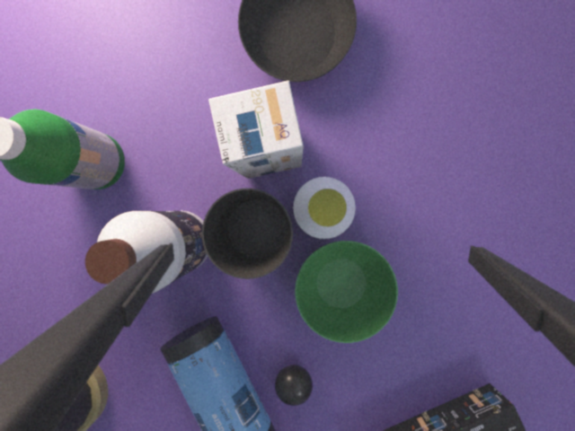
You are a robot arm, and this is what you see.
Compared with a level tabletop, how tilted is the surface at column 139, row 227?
Around 58°
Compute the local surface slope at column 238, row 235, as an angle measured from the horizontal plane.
Around 0°
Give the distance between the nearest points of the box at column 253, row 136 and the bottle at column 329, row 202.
Around 0.022m
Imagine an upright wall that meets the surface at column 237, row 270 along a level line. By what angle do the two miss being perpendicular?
Around 85°
